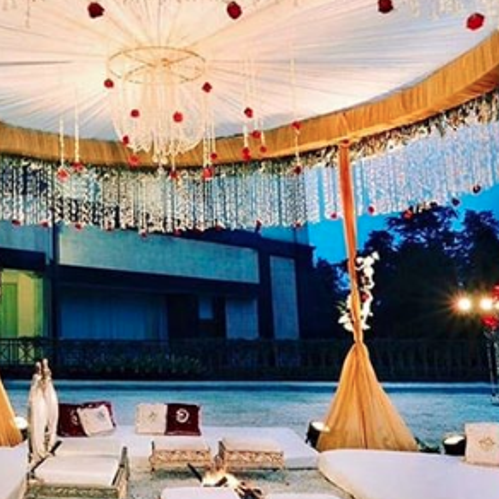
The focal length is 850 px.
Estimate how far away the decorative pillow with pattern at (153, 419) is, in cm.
826.6
